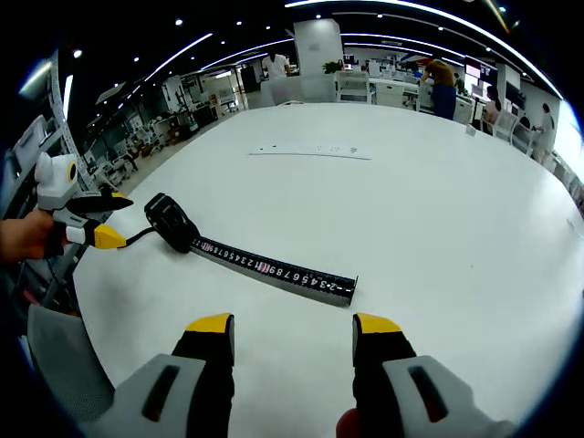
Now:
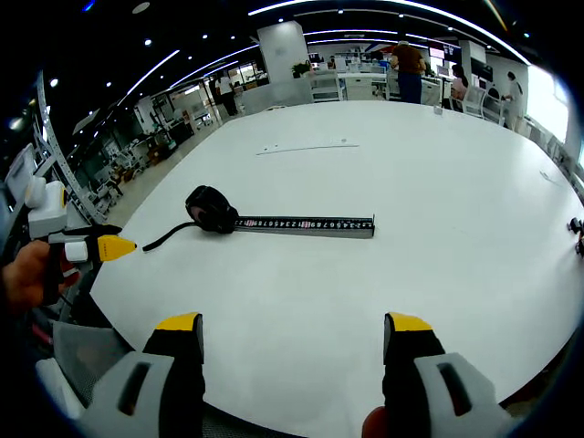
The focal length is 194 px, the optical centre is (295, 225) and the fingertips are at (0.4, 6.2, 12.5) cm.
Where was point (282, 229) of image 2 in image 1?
[235, 266]
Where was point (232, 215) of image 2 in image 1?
[190, 232]
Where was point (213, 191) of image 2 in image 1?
[170, 202]
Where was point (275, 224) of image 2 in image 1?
[230, 257]
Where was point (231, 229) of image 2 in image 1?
[187, 248]
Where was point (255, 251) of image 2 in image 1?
[204, 281]
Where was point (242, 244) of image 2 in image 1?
[194, 269]
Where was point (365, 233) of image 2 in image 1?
[339, 299]
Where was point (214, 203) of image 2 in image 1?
[166, 217]
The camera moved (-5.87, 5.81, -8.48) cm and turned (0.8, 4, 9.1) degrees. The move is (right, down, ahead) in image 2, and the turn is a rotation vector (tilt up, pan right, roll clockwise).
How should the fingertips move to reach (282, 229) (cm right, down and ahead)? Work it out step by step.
Match in image 1: (235, 266)
Lens distortion: small
With the camera's turn undone = (235, 266) rotated by (-0.8, -4, -9.1) degrees = (227, 280)
Shift in x = 227 - 282 = -55 px
Pixels from centre = 227 - 295 = -68 px
Depth = (focal length * move right - pixels from centre * move ahead) / shift = (194 * (-5.87) - (-68) * (-8.48)) / (-55) = (-1138.78 - 576.64) / (-55) = -1715.42 / (-55) = 31.2 cm
Right of the camera = (x - centre x) * depth / focal length = (282 - 295) * 31.2 / 194 = -2.1 cm
Down from the camera = (y - centre y) * depth / focal length = (229 - 225) * 31.2 / 194 = 0.6 cm
From the fingertips = (right, down, depth) - fingertips = (-2.1, 0.6, 31.2) - (0.4, 6.2, 12.5) = (-2.5, -5.6, 18.7) cm
Is that point where the fingertips would close? no
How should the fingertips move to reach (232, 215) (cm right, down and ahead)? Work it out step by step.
Match in image 1: (190, 232)
Lens distortion: too large to triangulate
Depth: about 32.8 cm
Right of the camera: about -11.1 cm
Down from the camera: about -1.8 cm
From the fingertips = (right, down, depth) - fingertips = (-11.1, -1.8, 32.8) - (0.4, 6.2, 12.5) = (-11.5, -8.0, 20.3) cm
Is that point where the fingertips would close? no
